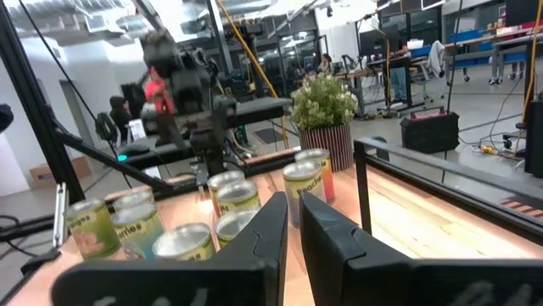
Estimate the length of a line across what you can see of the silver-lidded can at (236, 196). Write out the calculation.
Actual span ≈ 6.0 cm
Opposite edges: (217, 200), (257, 192)
Span in pixels = sqrt((257 - 217)^2 + (200 - 192)^2) = 41 px
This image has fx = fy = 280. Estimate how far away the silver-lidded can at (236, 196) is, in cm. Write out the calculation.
Depth = focal length * actual span / span in pixels = 280 * 6.0 / 41 = 41.0 cm
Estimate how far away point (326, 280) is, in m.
0.077
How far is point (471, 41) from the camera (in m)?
4.481
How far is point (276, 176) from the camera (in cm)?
73.0
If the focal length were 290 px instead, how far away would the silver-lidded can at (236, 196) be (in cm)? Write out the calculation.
Depth = focal length * actual span / span in pixels = 290 * 6.0 / 41 = 42.4 cm
